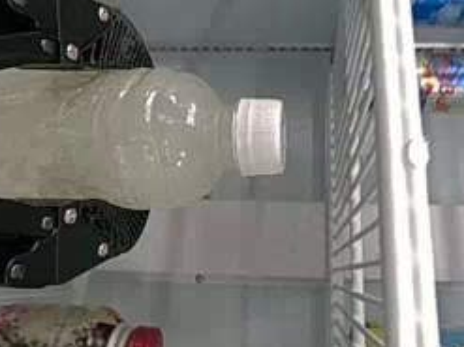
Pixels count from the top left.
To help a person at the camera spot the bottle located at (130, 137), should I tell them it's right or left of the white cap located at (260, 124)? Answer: left
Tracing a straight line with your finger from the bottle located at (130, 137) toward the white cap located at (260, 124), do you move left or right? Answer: right
